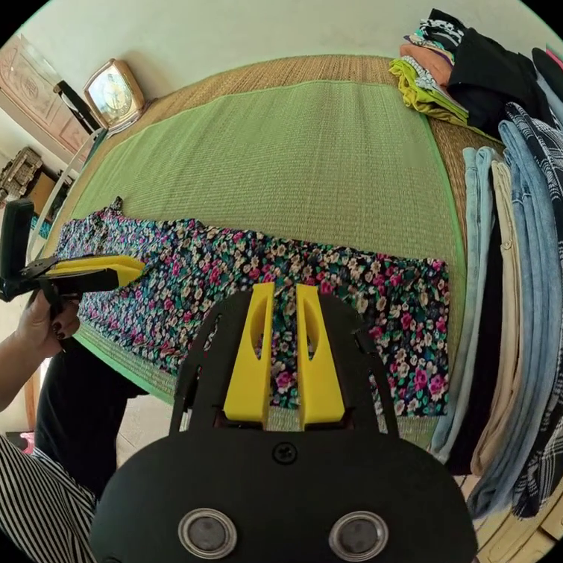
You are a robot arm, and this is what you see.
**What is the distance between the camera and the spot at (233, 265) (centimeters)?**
28.3

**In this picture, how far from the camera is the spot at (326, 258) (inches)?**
10.0

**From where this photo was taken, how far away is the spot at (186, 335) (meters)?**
0.267

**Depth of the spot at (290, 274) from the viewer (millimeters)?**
256

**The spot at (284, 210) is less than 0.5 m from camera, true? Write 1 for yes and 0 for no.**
1

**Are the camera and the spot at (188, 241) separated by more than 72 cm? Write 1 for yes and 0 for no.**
0

